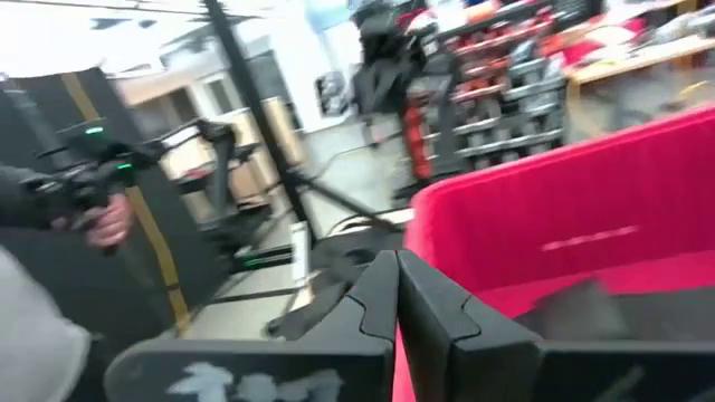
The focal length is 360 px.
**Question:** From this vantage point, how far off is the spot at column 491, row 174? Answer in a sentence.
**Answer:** The spot at column 491, row 174 lies at roughly 0.52m from the camera.

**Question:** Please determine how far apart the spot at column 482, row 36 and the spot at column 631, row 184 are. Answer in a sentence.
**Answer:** From the spot at column 482, row 36 to the spot at column 631, row 184 it is 1.92m.

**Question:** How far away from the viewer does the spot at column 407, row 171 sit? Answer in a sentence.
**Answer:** Measured from the camera, the spot at column 407, row 171 is 3.05m away.

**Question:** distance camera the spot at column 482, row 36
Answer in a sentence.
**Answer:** The spot at column 482, row 36 lies at roughly 2.10m from the camera.

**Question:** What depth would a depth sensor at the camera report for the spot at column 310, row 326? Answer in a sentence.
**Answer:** The spot at column 310, row 326 sits 0.60m from the camera.

